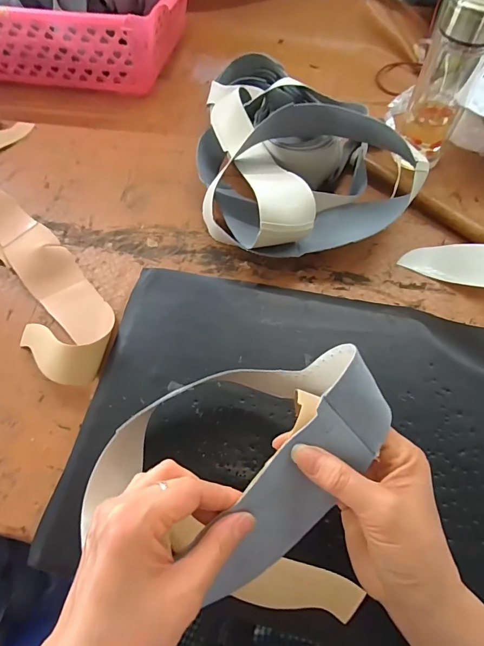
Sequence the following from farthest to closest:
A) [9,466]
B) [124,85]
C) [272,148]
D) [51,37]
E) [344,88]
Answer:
[344,88] → [124,85] → [51,37] → [272,148] → [9,466]

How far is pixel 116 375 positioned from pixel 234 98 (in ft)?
1.263

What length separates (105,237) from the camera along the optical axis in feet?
1.675

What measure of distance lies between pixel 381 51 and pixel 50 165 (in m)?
0.603

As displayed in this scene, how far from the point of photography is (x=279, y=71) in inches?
22.27

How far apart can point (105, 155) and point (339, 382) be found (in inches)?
19.80

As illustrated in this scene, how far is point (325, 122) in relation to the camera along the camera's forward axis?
461 mm

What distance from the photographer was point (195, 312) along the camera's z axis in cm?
43.8

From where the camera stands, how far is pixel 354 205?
1.502 feet

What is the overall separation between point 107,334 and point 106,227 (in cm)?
17.3

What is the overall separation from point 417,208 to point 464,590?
436mm

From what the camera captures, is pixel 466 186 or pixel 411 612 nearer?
pixel 411 612

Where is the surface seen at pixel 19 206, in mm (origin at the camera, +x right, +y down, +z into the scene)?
(-299, -156, 522)

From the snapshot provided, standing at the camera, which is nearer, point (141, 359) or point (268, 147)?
point (141, 359)

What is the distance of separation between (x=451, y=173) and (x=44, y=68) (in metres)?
0.633

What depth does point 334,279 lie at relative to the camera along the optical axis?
0.478 metres

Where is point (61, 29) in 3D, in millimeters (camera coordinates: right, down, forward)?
(-255, -414, 550)

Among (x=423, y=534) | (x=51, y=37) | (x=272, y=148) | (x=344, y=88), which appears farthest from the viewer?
(x=344, y=88)

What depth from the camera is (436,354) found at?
1.340ft

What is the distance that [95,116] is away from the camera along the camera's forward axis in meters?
0.631

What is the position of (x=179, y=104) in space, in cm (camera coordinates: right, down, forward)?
(-10.2, -35.7, 63.6)

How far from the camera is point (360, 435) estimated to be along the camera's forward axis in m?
0.259

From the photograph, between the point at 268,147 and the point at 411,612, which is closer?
the point at 411,612
